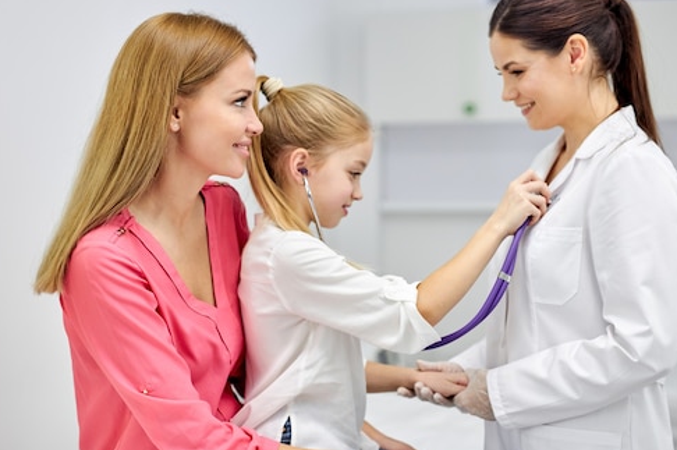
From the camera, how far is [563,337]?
52.9 inches

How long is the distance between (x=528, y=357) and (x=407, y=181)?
2.40 metres

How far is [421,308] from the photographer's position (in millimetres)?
1285

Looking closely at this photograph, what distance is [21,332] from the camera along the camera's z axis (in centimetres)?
171

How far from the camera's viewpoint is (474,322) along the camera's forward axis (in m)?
1.34

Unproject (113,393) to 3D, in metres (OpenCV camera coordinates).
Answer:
(-0.33, 0.25, 1.21)

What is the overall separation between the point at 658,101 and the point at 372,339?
237 centimetres

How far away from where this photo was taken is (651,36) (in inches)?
127

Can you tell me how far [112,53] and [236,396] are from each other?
103 centimetres

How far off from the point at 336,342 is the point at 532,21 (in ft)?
2.04

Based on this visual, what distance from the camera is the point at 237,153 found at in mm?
1301

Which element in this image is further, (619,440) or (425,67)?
(425,67)

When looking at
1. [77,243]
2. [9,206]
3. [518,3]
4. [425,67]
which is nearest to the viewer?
[77,243]

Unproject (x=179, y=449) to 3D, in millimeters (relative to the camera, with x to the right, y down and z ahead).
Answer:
(-217, 305, 1121)

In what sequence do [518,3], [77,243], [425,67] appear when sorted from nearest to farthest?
[77,243]
[518,3]
[425,67]

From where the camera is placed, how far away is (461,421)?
8.07 feet

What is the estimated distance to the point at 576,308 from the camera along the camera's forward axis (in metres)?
1.33

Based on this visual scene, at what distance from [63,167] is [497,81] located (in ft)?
6.69

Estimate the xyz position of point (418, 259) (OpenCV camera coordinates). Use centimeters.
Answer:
(35, 15, 365)

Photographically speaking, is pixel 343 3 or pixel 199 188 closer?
pixel 199 188

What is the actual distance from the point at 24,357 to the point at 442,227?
86.8 inches

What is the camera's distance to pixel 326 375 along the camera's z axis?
131cm

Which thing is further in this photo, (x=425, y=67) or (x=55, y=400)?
(x=425, y=67)
